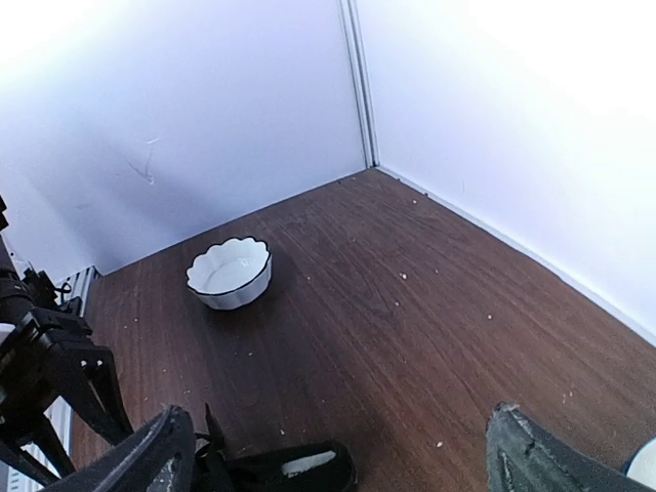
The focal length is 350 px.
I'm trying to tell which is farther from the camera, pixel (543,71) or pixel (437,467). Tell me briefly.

That's pixel (543,71).

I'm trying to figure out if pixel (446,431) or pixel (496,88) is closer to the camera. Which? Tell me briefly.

Pixel (446,431) is closest.

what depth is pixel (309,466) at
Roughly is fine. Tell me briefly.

Looks like 243 millimeters.

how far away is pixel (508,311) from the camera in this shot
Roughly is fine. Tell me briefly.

About 402 millimeters from the camera.

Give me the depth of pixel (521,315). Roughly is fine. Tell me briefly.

It's roughly 391 millimeters from the lens.

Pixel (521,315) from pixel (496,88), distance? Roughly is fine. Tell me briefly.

Straight line: 326 millimeters.

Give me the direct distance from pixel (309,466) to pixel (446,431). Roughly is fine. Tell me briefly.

~141 millimeters

